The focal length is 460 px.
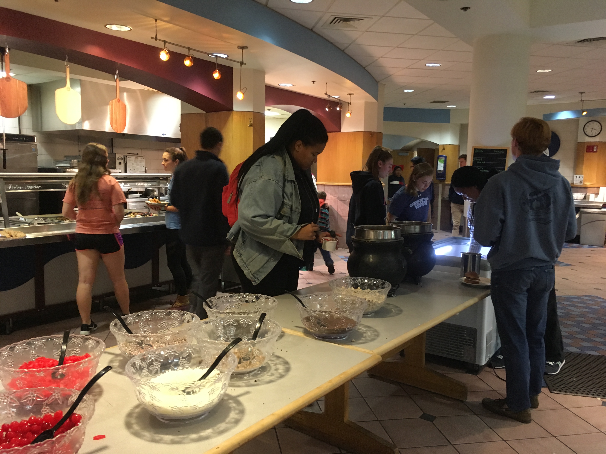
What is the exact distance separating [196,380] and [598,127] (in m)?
12.1

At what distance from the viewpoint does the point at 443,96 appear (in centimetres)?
1002

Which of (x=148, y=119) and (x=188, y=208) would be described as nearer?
(x=188, y=208)

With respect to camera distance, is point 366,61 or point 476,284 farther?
point 366,61

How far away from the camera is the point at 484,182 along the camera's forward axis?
3.03m

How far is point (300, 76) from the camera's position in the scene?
6758 millimetres

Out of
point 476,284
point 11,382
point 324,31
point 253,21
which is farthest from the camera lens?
point 324,31

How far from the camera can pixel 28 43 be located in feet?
14.6

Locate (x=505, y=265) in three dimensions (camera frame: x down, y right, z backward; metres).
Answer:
(0.20, 1.06, -2.41)

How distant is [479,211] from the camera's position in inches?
96.0

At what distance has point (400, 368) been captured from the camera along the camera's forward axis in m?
3.08

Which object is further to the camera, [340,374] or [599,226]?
[599,226]

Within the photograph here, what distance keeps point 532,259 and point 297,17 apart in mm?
3922

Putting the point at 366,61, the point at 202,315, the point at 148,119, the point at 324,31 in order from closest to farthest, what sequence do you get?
the point at 202,315 < the point at 324,31 < the point at 366,61 < the point at 148,119

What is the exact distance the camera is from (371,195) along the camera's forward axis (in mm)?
3684

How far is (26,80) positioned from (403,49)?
20.5 ft

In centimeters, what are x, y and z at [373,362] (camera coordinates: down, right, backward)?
(44, 23, -150)

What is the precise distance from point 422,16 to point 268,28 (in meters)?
1.64

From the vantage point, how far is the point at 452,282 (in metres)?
2.73

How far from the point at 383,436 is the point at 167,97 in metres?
8.02

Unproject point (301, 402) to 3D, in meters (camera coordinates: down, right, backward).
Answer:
(0.46, 0.00, -1.20)

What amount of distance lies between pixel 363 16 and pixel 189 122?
3318 mm

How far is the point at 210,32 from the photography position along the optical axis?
465cm
